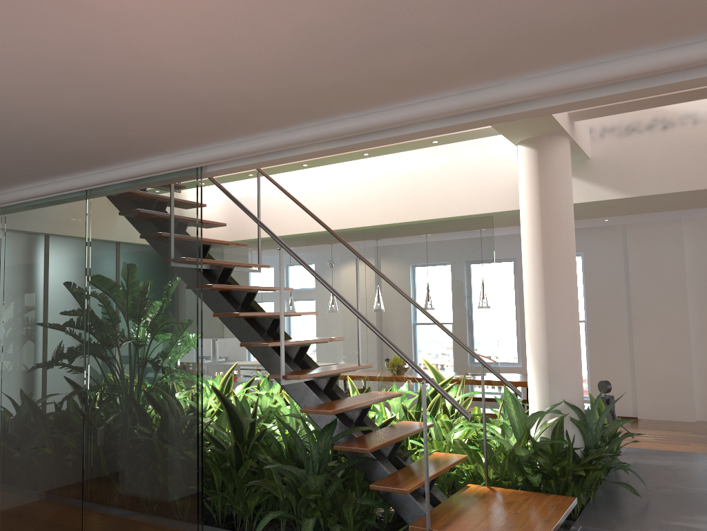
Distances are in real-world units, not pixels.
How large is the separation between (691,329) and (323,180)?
18.6ft

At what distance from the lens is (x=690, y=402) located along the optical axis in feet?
26.4

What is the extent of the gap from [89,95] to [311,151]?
3.31 ft

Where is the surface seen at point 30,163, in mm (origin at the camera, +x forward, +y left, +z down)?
(3322, 1755, -552)

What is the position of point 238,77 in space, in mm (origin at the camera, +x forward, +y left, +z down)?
(2203, 414, -677)

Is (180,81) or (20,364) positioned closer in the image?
(180,81)

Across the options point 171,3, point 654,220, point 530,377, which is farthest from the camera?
point 654,220

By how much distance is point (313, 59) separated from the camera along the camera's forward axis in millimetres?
2070

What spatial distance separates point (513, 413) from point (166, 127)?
2.54 metres

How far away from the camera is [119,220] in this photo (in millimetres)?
3541

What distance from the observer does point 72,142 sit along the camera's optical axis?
296cm

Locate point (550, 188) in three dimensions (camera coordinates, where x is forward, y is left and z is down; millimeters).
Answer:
(3784, -1218, -476)

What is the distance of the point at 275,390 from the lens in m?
4.82

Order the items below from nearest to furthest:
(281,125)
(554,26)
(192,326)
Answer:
(554,26) < (281,125) < (192,326)

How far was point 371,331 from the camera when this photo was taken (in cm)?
547

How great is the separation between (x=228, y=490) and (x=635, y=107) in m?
3.29

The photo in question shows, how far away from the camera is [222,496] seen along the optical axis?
3.32 metres

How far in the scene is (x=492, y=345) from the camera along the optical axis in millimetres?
4890

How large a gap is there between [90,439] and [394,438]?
70.5 inches

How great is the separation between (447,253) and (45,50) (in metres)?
3.69

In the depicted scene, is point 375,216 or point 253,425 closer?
point 253,425

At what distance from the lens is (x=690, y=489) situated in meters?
3.77
